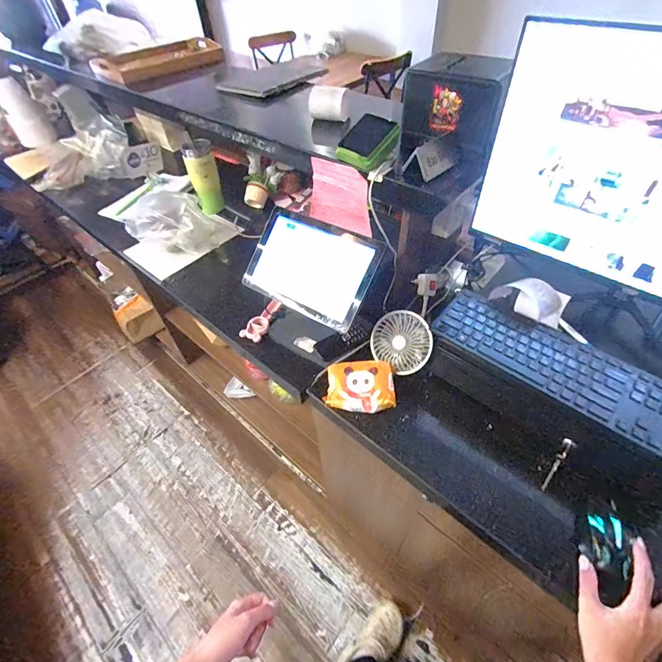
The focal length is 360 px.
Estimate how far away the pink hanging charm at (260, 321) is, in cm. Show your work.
Opposite edges: (280, 301), (247, 339)
Actual size ~ 11.8 cm
Size in pixels = sqrt((280 - 247)**2 + (339 - 301)**2) = 50 px
Distance = focal length * actual size / size in pixels = 360 * 11.8 / 50 = 85.0 cm
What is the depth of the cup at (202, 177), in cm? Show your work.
Opposite edges: (193, 139), (215, 214)
Actual size ~ 24.5 cm
Size in pixels = sqrt((215 - 193)**2 + (214 - 139)**2) = 78 px
Distance = focal length * actual size / size in pixels = 360 * 24.5 / 78 = 113.1 cm
